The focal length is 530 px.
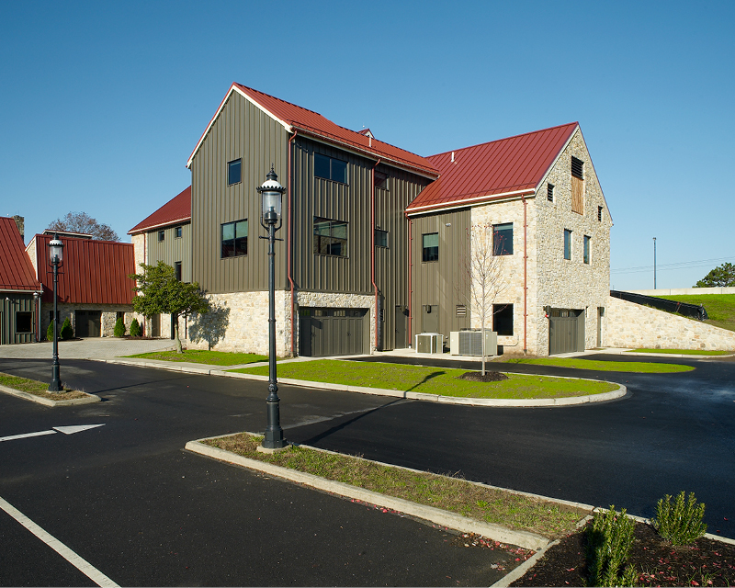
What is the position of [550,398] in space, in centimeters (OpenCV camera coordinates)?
(407, 232, 1187)

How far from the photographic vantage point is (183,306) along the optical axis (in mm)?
23688

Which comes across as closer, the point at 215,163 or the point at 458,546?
the point at 458,546

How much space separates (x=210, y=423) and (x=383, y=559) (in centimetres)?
628

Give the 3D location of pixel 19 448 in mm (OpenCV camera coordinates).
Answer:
(-5145, 2290, 7906)

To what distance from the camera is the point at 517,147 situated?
27.6 metres

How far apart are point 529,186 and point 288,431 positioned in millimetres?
18216

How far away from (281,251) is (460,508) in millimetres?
17959

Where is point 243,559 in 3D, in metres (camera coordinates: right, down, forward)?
(-1.01, 2.15, 4.34)

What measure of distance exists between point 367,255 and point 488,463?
19.0 metres

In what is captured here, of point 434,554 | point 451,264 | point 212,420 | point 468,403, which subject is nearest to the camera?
point 434,554

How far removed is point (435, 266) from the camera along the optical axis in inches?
1069

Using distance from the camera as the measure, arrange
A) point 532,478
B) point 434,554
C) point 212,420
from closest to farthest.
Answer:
1. point 434,554
2. point 532,478
3. point 212,420

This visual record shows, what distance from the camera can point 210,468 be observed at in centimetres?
689

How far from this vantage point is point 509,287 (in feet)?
79.7

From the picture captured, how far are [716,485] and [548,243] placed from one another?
64.4 ft

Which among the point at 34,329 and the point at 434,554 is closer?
the point at 434,554

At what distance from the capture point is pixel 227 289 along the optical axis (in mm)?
24688

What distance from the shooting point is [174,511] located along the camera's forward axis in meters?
5.38

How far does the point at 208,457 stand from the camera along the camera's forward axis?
7.41 m

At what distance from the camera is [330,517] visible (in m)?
5.19

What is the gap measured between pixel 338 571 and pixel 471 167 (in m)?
26.2

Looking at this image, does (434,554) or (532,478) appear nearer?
(434,554)
